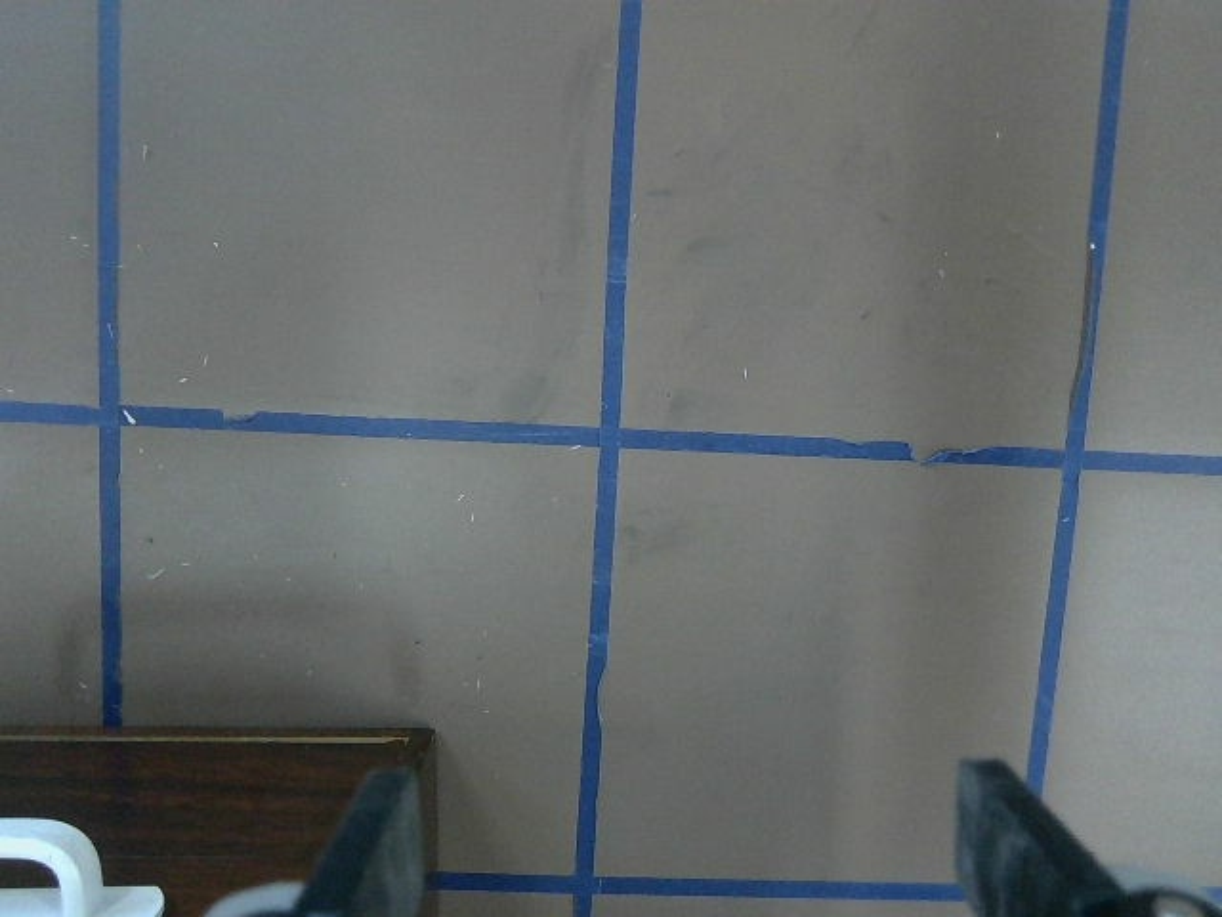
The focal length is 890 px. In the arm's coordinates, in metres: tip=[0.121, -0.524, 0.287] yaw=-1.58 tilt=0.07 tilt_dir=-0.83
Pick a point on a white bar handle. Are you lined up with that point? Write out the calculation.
White bar handle: at (48, 841)
Where the gripper would land: (616, 543)
Error right in the image ≈ -0.214 m
Error up in the image ≈ -0.084 m
Image right, in the arm's axes = (cos(yaw), sin(yaw)) = (cos(-1.58), sin(-1.58)) = (-0.009, -1.000)
Image up, in the arm's axes = (-sin(yaw), cos(yaw)) = (1.000, -0.009)
Move = error right × image right + error up × image up = -0.214 × (-0.009, -1.000) + (-0.084) × (1.000, -0.009) = (-0.082, 0.215) m
New position = tip + move = (0.121, -0.524) + (-0.082, 0.215) = (0.039, -0.309) m
Length of the move = √((-0.082)² + 0.215²) = 0.230 m
Lined up (within 0.02 m)? 0.230 ≥ 0.02, so no
